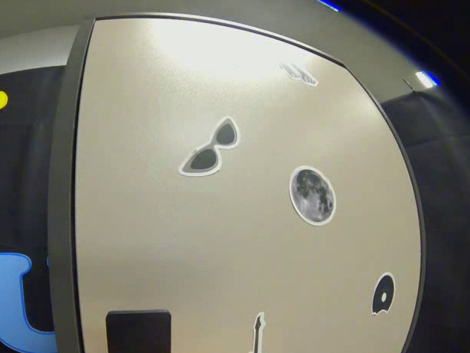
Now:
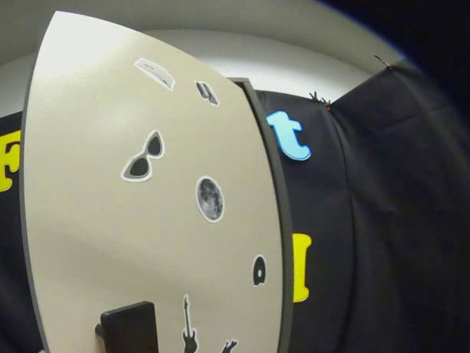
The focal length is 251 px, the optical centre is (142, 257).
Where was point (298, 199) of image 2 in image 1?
hidden
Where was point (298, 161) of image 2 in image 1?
hidden
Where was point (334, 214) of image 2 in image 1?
hidden
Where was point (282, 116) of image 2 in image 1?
hidden
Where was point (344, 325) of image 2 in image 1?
hidden
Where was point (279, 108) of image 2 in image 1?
hidden
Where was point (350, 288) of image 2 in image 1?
hidden
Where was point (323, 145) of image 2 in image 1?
hidden
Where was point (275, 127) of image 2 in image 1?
hidden
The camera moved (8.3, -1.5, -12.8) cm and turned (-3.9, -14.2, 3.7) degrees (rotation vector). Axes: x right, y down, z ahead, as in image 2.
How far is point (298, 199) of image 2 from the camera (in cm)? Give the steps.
Match in image 1: hidden, so can't triangulate
Depth ≈ 83.0 cm
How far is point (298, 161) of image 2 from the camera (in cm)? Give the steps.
Match in image 1: hidden, so can't triangulate
Depth ≈ 80.1 cm
